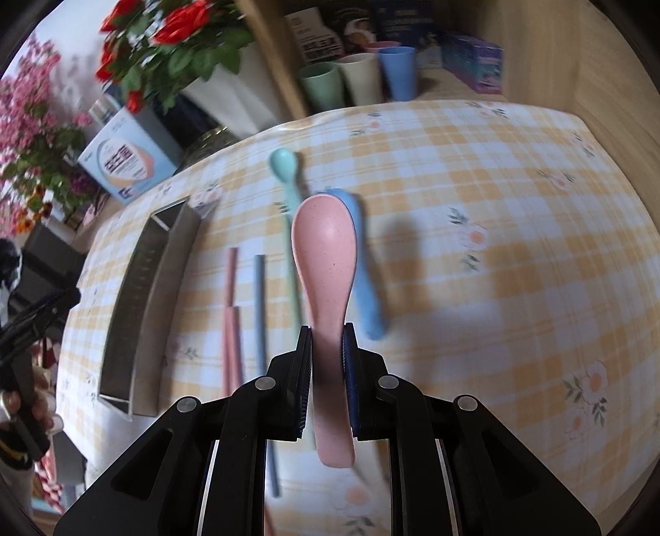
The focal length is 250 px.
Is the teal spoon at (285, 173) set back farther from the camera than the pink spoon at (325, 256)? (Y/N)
Y
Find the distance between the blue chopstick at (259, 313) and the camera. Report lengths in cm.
Around 22.5 centimeters
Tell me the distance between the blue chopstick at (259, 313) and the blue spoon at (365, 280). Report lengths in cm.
Around 10.1 centimeters
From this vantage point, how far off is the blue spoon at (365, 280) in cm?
Around 19.1 centimeters
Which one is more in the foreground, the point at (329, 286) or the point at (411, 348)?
The point at (329, 286)
